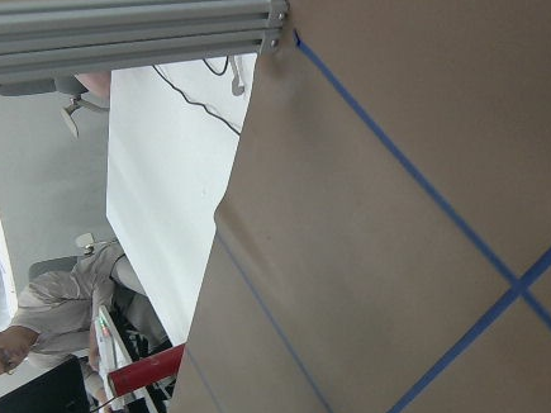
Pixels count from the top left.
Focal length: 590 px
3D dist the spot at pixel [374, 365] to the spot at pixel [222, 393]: 54 cm.
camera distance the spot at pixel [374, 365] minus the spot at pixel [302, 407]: -18 cm.
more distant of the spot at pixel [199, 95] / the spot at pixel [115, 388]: The spot at pixel [115, 388].
